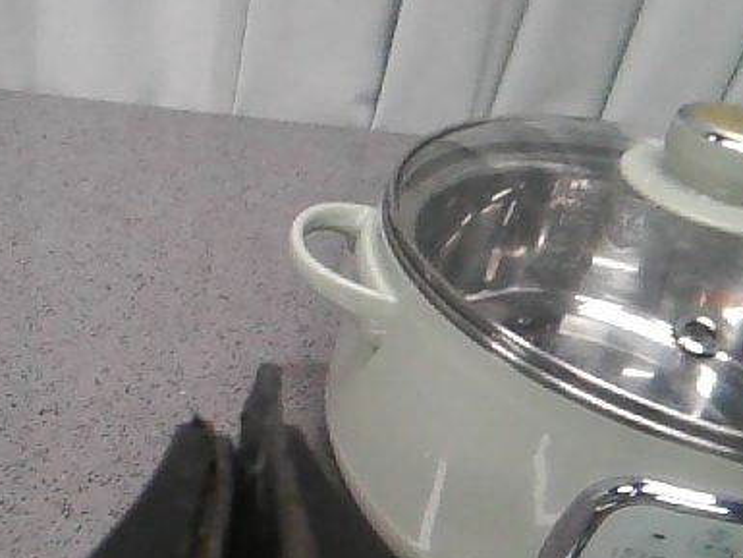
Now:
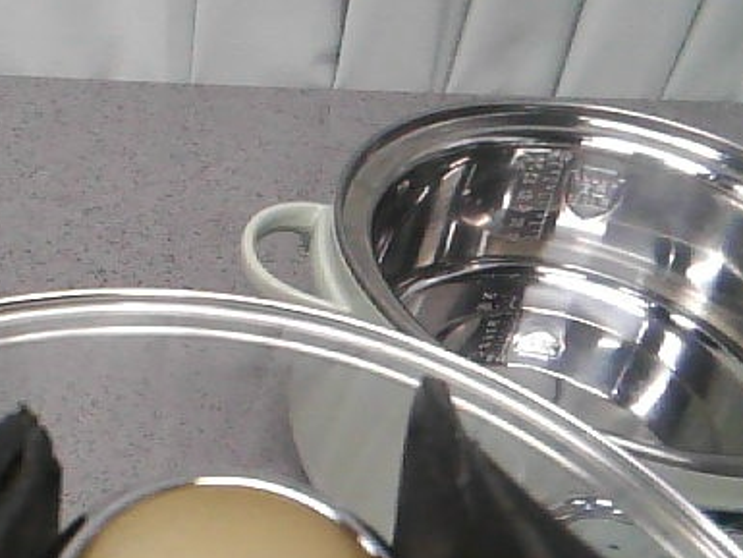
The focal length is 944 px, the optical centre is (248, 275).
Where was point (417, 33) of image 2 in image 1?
[456, 81]
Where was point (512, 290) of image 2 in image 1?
[548, 317]
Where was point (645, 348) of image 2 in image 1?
[680, 378]
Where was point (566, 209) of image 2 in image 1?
[604, 238]
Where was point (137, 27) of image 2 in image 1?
[185, 57]
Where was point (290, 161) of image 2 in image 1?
[326, 191]
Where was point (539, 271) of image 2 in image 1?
[576, 299]
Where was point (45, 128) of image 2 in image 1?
[89, 145]
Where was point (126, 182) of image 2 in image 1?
[166, 199]
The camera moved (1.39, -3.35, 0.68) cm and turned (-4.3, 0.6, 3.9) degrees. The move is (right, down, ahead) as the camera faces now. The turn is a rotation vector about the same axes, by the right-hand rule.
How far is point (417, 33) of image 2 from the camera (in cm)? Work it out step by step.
Same point in image 1: (456, 81)
Lens distortion: small
Without the rotation = (456, 81) rotated by (4.3, -0.6, -3.9) degrees = (433, -7)
Parallax in y = -7 − 33 = -40 px
Pixels from centre = -7 − 275 = -282 px
Depth = (focal length × move down − pixels from centre × move ahead) ÷ parallax = (944 × (-3.35) − (-282) × 0.68) ÷ (-40) = (-3162.4 − (-191.76)) ÷ (-40) = -2970.64 ÷ (-40) = 74.3 cm
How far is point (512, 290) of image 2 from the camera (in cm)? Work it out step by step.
Same point in image 1: (548, 317)
Lens distortion: small
Without the rotation = (548, 317) rotated by (4.3, -0.6, -3.9) degrees = (537, 226)
Parallax in y = 226 − 290 = -64 px
Pixels from centre = 226 − 275 = -49 px
Depth = (focal length × move down − pixels from centre × move ahead) ÷ parallax = (944 × (-3.35) − (-49) × 0.68) ÷ (-64) = (-3162.4 − (-33.32)) ÷ (-64) = -3129.08 ÷ (-64) = 48.9 cm
